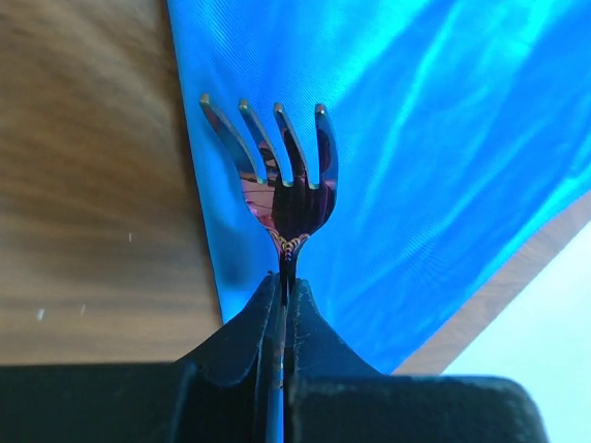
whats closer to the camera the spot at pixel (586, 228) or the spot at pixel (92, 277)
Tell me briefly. The spot at pixel (92, 277) is in front.
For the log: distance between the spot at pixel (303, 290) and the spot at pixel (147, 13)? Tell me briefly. roughly 8.6 cm
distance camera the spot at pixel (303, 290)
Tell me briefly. 12.8 cm, roughly.
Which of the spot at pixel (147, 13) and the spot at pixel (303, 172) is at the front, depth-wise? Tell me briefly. The spot at pixel (147, 13) is closer to the camera.
